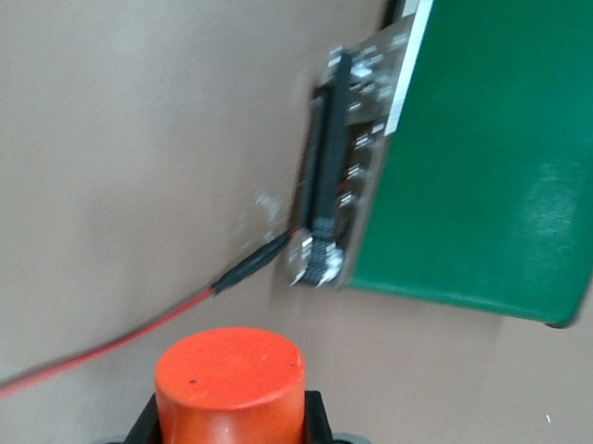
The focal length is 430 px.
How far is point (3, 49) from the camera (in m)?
0.219
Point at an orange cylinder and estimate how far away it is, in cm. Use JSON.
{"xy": [230, 408], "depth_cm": 11.2}
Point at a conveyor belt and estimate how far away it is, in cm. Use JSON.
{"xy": [482, 159], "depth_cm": 21.5}
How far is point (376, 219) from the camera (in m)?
0.210
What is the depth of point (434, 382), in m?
0.326
